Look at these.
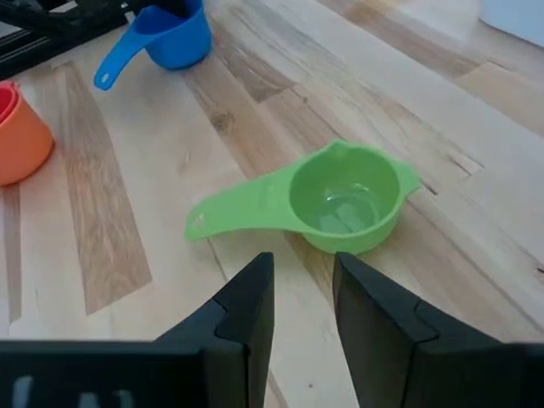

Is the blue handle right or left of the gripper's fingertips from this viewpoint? left
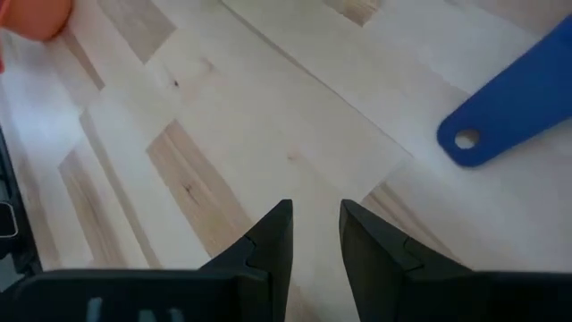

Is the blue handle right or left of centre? right
